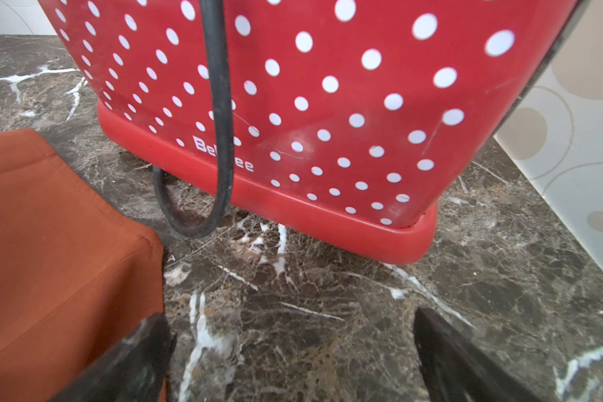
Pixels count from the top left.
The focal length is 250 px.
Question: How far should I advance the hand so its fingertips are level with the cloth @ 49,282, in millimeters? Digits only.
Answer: 31

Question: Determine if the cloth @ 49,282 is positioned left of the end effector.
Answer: yes

